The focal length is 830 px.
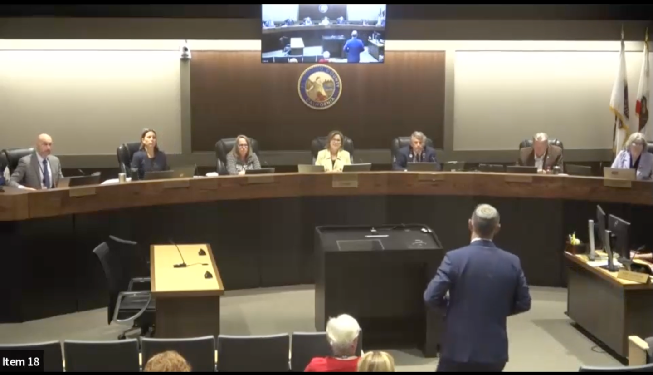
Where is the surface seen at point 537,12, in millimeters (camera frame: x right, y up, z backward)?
(2540, 2108, -10031)

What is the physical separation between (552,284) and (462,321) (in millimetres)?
4247

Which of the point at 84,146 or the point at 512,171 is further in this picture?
the point at 84,146

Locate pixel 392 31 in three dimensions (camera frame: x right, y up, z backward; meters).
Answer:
(0.80, 1.89, -10.12)

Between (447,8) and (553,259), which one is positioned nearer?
(553,259)

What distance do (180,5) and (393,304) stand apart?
4.92 meters

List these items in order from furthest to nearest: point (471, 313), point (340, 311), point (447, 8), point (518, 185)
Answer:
point (447, 8) > point (518, 185) > point (340, 311) > point (471, 313)

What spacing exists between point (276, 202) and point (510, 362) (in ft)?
9.52

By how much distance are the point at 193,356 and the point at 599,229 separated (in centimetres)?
363

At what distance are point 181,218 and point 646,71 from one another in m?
6.51

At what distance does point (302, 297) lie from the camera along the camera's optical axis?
26.0 feet

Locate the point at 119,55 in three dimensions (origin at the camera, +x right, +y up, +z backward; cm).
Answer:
(-263, 168, -1057)

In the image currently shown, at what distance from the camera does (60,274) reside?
7328 millimetres

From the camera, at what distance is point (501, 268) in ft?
14.2

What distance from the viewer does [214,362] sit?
4613 millimetres

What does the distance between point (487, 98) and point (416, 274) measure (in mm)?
5457

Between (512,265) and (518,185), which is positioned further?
(518,185)

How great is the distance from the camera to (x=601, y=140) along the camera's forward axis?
1155 cm

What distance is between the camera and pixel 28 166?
7.99m

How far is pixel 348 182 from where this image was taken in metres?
8.01

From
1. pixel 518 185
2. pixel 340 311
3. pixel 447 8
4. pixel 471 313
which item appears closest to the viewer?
pixel 471 313

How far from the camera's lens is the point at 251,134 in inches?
427

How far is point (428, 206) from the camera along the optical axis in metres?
8.25
